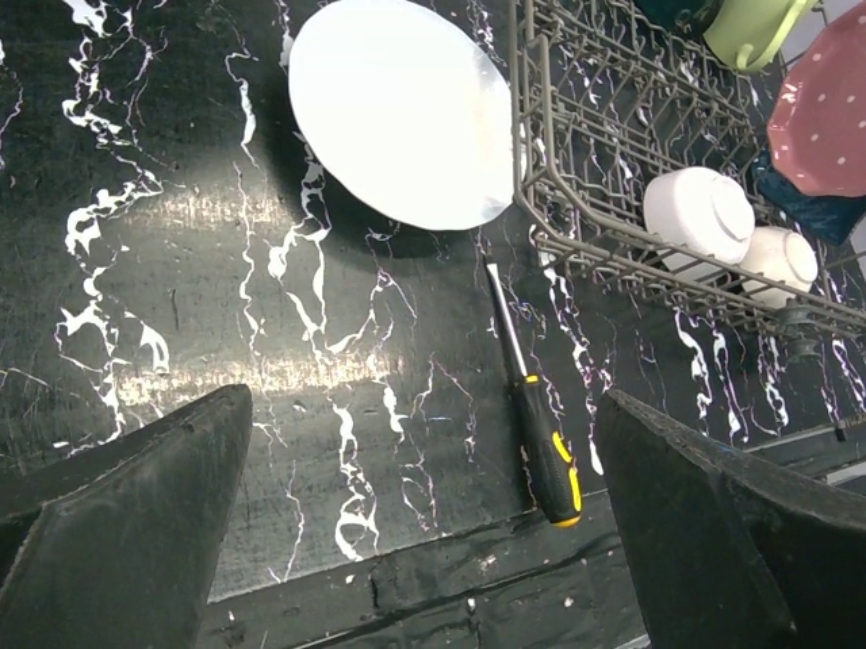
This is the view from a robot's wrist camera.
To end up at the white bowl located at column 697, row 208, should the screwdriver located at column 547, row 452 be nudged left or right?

right

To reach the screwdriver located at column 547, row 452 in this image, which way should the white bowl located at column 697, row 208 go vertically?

down

